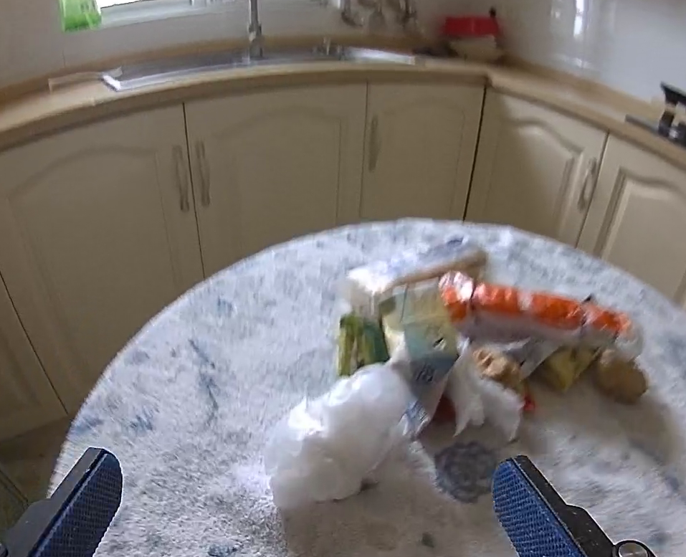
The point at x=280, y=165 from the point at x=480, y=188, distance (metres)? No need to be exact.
0.72 m
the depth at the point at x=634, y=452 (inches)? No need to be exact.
10 in
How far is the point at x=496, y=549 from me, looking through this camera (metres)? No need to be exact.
0.19 m
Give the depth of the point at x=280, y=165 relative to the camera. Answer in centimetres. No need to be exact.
108 cm
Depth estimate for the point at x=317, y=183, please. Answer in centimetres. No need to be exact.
117 cm
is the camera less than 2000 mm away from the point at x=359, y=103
Yes
